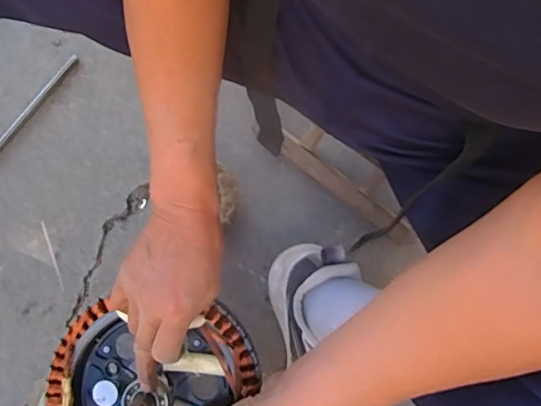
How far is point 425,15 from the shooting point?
20.1 centimetres

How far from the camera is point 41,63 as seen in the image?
67.0cm

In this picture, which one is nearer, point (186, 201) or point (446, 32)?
point (446, 32)

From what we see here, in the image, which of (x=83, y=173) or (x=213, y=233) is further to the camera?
(x=83, y=173)

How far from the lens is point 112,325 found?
1.587ft

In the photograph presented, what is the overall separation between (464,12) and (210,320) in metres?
0.358

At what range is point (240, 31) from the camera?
406 millimetres

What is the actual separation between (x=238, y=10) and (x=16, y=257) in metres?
0.419

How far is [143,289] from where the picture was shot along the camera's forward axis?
399 millimetres

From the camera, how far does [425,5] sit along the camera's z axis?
19.7cm

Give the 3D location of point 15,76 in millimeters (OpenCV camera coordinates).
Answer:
(-354, -175, 661)

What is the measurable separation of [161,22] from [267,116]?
0.558 ft

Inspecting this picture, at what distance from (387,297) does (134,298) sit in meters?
0.199

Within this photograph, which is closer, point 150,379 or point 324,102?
point 324,102

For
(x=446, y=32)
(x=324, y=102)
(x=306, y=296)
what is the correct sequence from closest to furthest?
(x=446, y=32) < (x=324, y=102) < (x=306, y=296)

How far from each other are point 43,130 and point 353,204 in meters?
0.421

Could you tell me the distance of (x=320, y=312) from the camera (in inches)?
20.62

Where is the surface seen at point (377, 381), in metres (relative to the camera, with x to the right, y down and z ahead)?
(0.070, 0.117, 0.348)

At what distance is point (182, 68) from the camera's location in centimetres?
35.8

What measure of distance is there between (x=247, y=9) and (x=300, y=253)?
29.5cm

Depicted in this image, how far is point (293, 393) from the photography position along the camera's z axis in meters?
0.391

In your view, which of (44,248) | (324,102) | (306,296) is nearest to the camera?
(324,102)

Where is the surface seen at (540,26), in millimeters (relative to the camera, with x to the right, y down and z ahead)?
(95, -63, 179)
